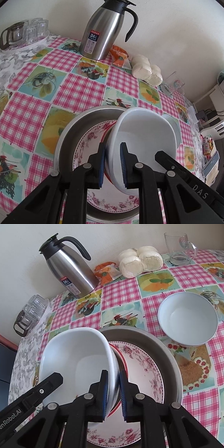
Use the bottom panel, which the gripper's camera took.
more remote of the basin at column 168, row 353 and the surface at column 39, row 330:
surface at column 39, row 330
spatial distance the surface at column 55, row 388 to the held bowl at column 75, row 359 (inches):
2.0
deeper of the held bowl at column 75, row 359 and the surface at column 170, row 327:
surface at column 170, row 327
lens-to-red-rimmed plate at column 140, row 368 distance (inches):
7.2
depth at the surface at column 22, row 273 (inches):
18.2
